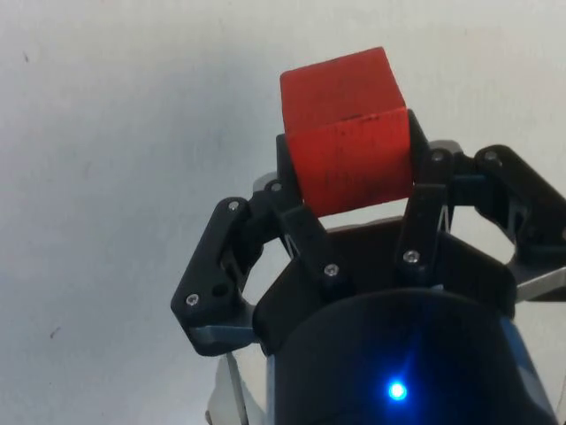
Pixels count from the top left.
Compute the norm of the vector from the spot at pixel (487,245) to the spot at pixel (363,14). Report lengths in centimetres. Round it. Close to 26 centimetres.
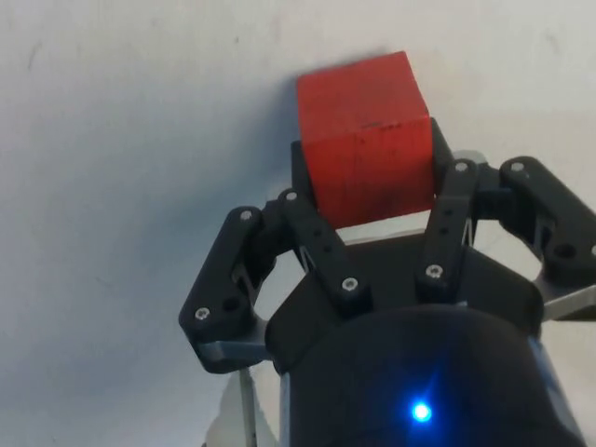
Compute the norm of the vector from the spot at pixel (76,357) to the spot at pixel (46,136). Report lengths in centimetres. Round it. Close to 16 centimetres.
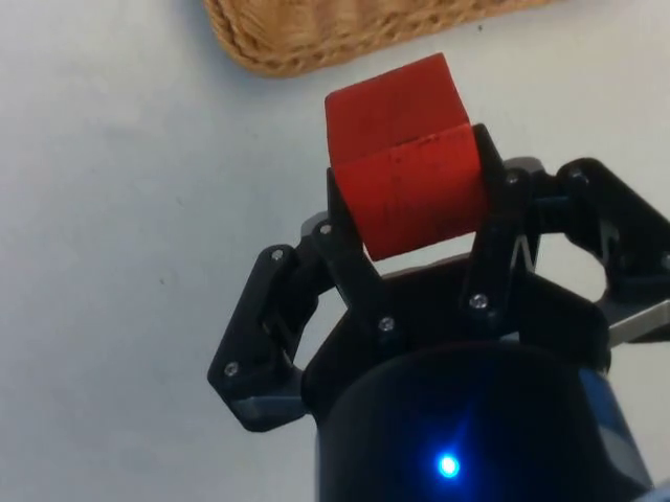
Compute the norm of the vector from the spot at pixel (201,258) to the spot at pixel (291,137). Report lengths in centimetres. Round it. Close to 12 centimetres.
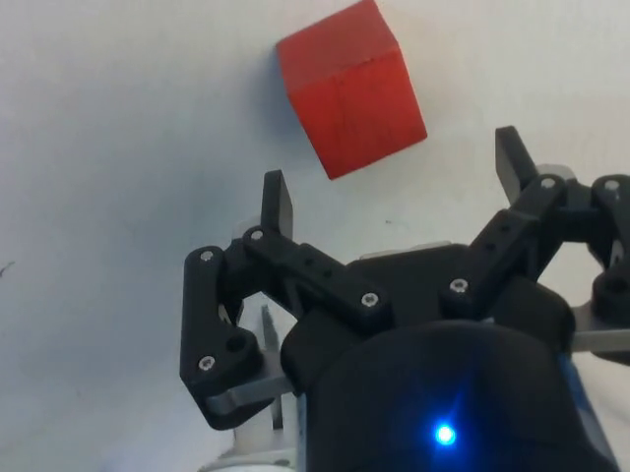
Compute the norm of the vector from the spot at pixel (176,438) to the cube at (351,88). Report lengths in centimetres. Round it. Close to 36 centimetres.
